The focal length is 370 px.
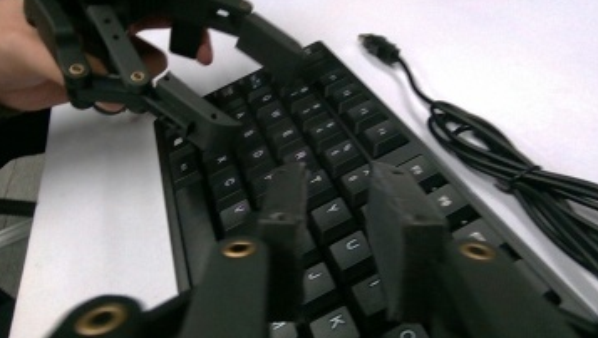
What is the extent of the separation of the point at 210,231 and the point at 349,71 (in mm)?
126

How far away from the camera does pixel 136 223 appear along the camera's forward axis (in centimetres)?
20.6

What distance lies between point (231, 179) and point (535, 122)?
6.22 inches

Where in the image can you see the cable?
(521, 183)

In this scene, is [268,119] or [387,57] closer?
[268,119]

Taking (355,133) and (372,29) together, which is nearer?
(355,133)

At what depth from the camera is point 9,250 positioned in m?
1.15

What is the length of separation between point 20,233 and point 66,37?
1.31 m

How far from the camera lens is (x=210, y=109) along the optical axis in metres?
0.16

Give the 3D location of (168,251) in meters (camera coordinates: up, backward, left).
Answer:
(-0.043, -0.187, 0.067)

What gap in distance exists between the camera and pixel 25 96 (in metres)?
0.22

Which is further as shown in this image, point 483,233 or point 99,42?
point 99,42

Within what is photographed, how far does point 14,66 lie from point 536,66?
0.29m

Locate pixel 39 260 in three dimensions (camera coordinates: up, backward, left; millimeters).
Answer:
(-52, -206, 148)

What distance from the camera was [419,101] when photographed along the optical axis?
0.711 feet

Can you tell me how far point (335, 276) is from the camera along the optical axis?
14.3 cm

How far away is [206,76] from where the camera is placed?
29.2 cm

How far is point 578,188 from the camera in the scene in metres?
0.14
